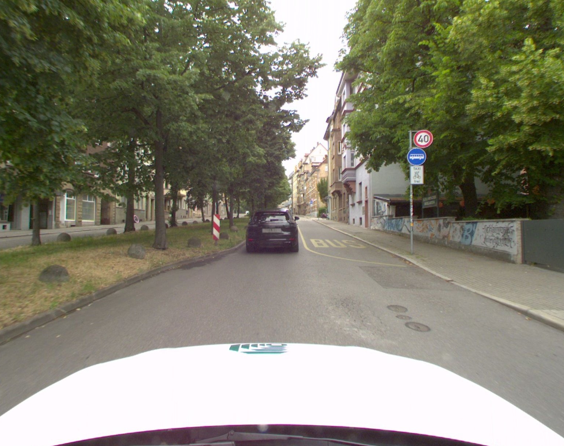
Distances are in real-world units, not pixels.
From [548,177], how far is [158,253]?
457 inches

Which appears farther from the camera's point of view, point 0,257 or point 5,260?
point 0,257

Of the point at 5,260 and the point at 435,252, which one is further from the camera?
the point at 435,252

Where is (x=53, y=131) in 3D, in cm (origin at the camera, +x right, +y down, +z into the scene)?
(-361, -142, 525)

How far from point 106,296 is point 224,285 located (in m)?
2.26

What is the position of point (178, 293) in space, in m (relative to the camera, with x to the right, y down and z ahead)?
(-2.00, 1.32, 6.65)

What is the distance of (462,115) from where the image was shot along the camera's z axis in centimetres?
1206

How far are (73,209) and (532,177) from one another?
3199 centimetres

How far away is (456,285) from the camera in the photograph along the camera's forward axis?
313 inches

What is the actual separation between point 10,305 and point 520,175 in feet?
44.2

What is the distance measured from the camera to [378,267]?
9999 millimetres

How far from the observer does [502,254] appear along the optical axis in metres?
10.8

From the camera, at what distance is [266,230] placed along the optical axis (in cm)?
1237

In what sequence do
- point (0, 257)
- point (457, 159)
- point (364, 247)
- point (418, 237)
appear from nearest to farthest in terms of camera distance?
point (0, 257)
point (457, 159)
point (364, 247)
point (418, 237)

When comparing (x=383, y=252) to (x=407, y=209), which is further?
(x=407, y=209)

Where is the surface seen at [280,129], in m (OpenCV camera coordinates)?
(-0.09, -3.08, 11.66)

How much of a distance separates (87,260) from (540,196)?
45.2 ft

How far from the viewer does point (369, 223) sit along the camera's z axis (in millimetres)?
28370

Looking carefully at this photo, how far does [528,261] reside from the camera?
10.2 metres

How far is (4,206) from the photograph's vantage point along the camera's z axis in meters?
6.24

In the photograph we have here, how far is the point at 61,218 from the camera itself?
28569 millimetres

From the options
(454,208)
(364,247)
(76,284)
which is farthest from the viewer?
(454,208)

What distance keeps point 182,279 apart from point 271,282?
202cm
